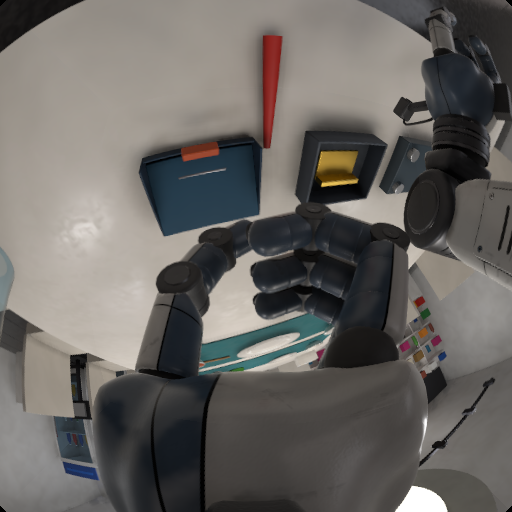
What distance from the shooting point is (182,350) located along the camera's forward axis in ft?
0.215

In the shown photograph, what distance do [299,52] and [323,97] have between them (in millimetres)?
74

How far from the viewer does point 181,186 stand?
25.6cm

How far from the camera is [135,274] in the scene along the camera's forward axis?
388 millimetres

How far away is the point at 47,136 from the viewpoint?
14.0 centimetres

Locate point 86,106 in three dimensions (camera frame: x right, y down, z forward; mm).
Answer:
(-187, -165, 143)

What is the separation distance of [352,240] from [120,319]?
0.627 m

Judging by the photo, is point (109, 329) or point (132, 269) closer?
point (132, 269)

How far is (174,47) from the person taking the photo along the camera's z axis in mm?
134

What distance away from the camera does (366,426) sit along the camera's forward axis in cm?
2.3

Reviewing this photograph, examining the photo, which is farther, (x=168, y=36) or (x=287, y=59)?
(x=287, y=59)

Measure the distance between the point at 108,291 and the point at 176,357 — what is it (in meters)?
0.455

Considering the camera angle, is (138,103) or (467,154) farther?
(138,103)

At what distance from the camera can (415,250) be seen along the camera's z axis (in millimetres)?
863

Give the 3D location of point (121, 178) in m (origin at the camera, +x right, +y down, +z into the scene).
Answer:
(-0.178, -0.102, 0.234)

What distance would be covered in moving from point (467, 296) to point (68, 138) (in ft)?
18.910

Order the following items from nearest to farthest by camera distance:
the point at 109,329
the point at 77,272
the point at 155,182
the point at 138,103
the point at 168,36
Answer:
the point at 168,36, the point at 138,103, the point at 155,182, the point at 77,272, the point at 109,329

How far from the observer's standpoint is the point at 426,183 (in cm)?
12.9

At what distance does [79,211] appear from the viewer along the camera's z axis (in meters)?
0.238

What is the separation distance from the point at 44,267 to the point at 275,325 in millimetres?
861

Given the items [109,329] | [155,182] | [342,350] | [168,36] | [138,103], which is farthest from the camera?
[109,329]

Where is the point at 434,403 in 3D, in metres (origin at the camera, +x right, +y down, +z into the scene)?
(4.077, 3.369, 2.863)

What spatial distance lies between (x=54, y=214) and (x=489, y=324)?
5870 millimetres
